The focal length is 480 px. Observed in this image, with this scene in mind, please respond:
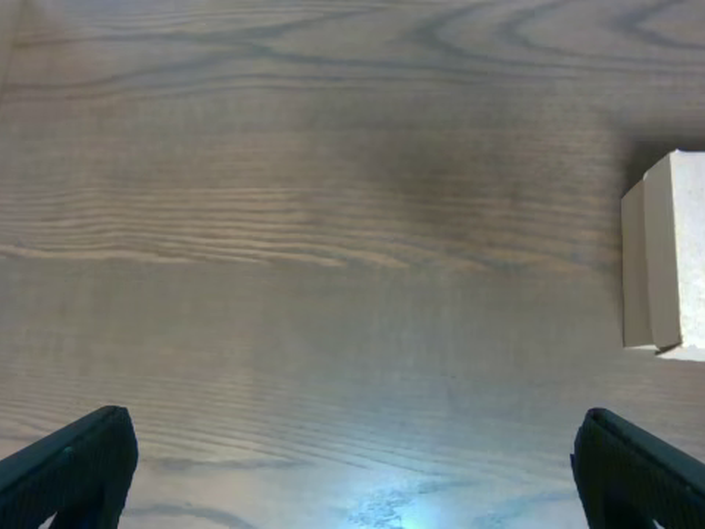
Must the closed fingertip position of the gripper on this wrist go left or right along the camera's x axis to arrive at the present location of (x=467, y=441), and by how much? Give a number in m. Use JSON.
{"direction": "right", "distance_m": 0.100}

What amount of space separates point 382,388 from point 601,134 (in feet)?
1.03

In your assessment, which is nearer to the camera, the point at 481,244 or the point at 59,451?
the point at 59,451

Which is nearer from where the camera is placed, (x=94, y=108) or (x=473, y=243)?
(x=473, y=243)

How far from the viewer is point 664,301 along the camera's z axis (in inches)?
12.89

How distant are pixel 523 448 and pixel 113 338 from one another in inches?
16.07

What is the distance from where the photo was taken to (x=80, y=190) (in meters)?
0.54

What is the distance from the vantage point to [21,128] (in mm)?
574

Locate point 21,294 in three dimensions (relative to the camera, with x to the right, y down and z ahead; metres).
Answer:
(-0.366, 0.033, 0.521)

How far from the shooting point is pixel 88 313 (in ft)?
1.64

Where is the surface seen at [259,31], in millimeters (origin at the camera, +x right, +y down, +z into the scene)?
(-107, -267, 544)

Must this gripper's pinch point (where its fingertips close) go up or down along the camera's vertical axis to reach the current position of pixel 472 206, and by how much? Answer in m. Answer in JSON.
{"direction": "up", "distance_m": 0.089}

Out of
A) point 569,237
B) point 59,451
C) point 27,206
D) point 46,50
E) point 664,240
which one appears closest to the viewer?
point 59,451

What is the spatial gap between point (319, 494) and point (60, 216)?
412 millimetres

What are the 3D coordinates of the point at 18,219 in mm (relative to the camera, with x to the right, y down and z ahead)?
(-386, -52, 544)

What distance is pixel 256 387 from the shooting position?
0.45 metres

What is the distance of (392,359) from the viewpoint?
1.428ft

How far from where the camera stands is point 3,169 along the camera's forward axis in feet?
1.85

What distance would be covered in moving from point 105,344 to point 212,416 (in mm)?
142

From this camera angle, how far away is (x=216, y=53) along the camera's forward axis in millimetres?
547

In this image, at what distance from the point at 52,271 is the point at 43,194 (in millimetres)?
95

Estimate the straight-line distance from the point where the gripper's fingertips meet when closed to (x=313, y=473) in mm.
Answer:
365

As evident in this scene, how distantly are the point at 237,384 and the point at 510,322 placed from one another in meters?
0.26

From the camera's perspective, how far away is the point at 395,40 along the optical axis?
0.51 metres

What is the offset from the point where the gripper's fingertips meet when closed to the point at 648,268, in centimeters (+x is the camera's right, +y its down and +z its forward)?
(22.4, -3.1, 26.2)

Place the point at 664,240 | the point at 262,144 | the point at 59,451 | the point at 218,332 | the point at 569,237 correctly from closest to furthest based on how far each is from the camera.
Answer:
the point at 59,451 → the point at 664,240 → the point at 569,237 → the point at 218,332 → the point at 262,144

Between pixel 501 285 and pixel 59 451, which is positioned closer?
pixel 59 451
